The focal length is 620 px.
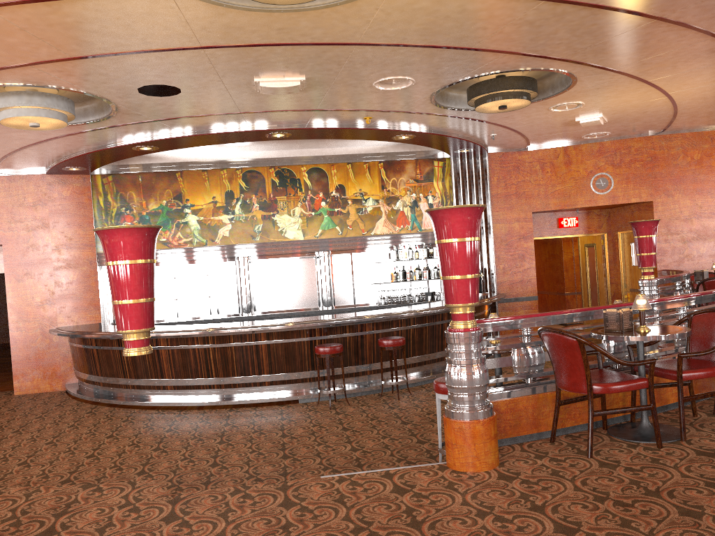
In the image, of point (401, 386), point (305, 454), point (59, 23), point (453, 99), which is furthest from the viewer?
point (401, 386)

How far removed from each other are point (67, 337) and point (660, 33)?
9373mm

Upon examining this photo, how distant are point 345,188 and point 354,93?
167 inches

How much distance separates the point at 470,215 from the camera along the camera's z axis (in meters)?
3.76

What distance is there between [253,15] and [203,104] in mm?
2450

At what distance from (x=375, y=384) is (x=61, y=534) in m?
5.32

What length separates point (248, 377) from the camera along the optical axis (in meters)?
8.02

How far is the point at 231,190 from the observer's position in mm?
10765

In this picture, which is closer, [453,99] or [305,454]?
[305,454]

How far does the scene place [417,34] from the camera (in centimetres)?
520

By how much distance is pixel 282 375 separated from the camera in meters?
8.03

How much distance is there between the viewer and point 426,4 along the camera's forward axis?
4603 mm

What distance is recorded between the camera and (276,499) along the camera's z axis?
3.55m

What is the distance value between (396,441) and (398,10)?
380 centimetres

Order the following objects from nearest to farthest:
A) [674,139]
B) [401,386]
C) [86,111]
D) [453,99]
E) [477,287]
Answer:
[477,287], [86,111], [453,99], [401,386], [674,139]

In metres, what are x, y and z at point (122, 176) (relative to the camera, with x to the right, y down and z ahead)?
(-3.99, -1.71, 10.52)

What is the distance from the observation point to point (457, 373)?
12.5ft

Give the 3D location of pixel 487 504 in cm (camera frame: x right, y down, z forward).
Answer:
(68, 120, 327)

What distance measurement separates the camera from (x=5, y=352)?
57.3ft

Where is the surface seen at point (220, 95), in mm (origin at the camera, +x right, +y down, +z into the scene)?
(-1449, -1919, 6574)

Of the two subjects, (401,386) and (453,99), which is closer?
(453,99)

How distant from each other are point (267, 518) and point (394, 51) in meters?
4.10
